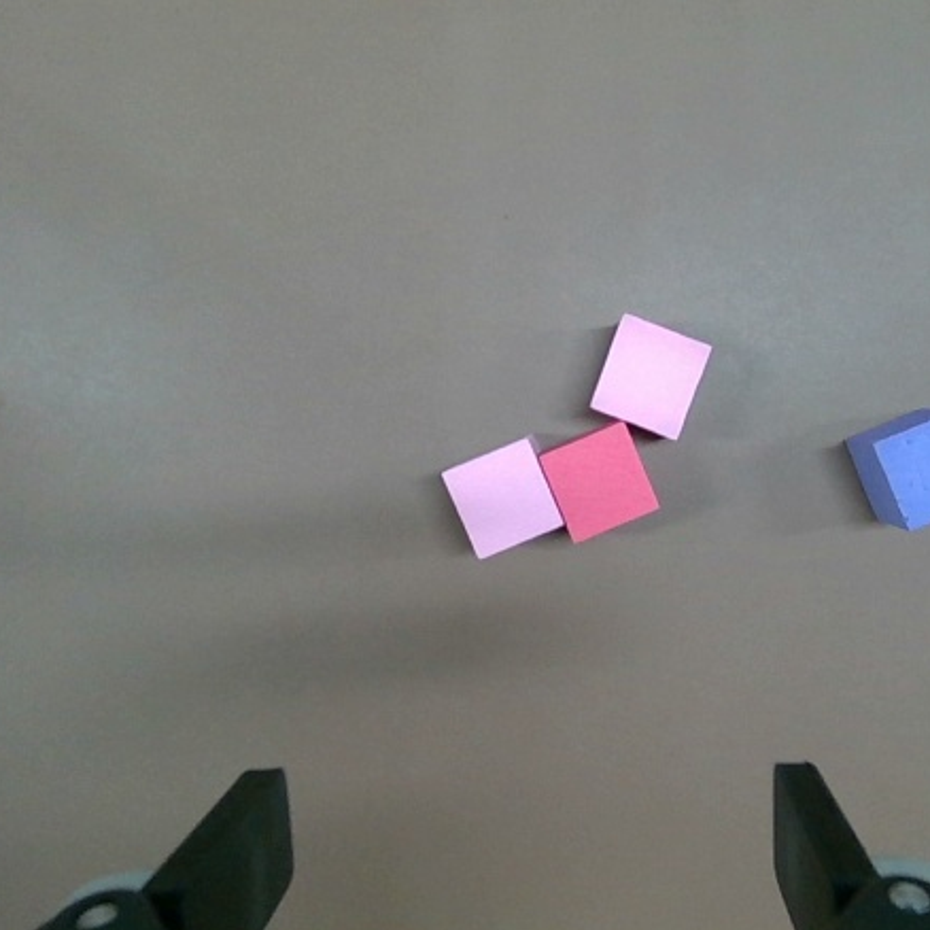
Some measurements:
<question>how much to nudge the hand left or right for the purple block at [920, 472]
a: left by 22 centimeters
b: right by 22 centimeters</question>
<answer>b</answer>
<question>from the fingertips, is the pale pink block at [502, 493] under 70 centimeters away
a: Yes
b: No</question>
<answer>a</answer>
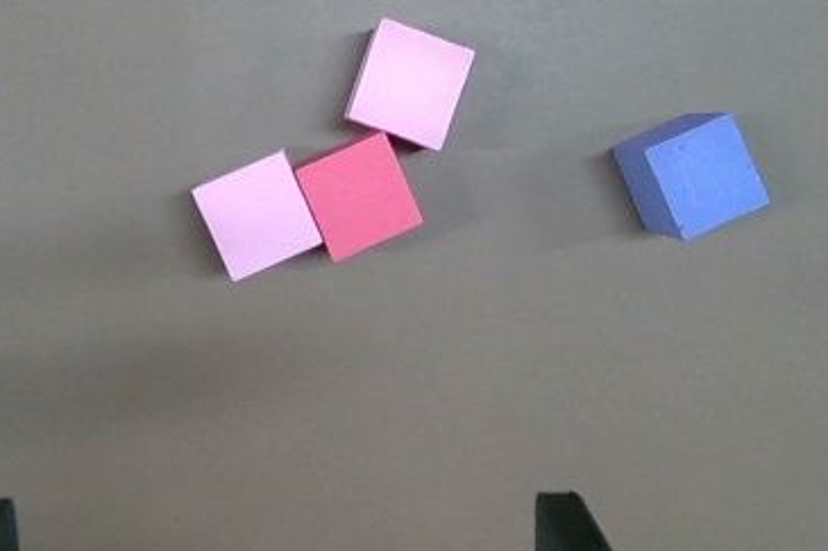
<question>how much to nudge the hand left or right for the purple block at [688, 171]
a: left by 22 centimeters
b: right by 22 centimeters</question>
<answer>b</answer>
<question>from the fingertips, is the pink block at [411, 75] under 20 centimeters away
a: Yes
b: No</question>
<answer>b</answer>
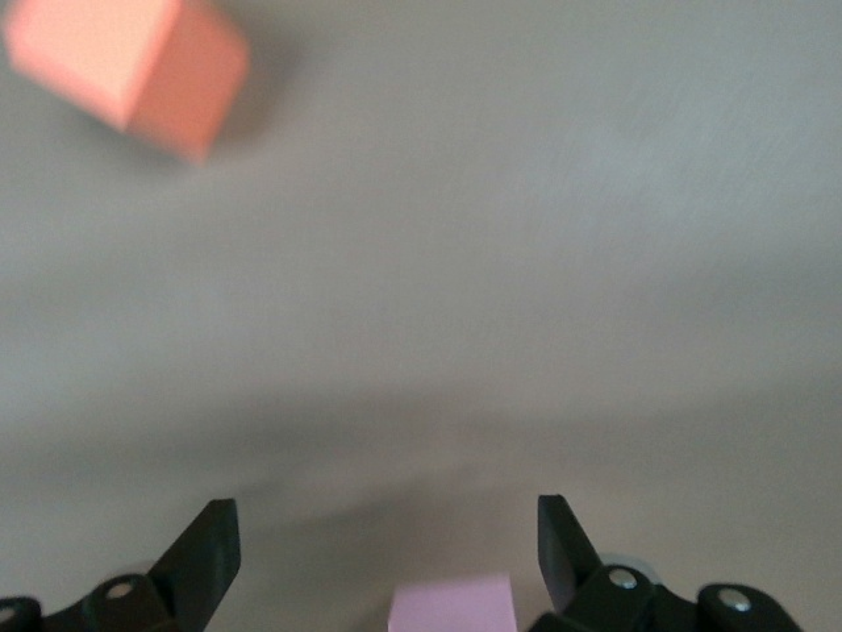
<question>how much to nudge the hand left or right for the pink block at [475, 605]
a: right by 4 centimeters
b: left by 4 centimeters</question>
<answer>a</answer>
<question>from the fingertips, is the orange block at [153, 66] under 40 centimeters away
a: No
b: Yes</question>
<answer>b</answer>
